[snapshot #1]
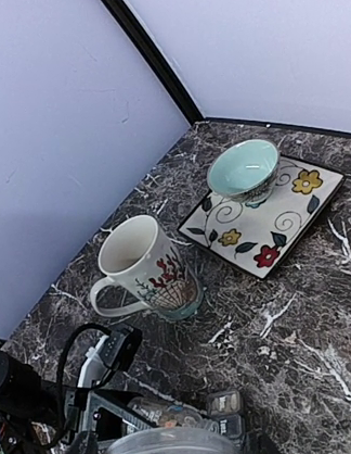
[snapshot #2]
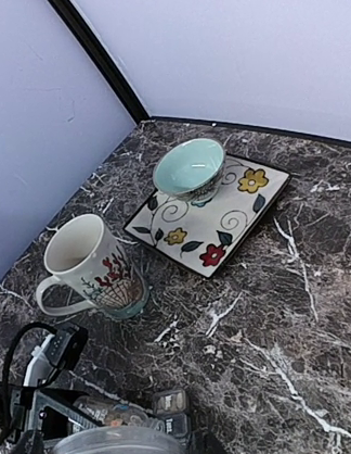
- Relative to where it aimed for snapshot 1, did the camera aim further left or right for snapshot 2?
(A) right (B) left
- A
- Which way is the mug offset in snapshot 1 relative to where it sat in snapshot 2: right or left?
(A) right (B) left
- A
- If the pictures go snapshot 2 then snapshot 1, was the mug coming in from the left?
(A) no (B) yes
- B
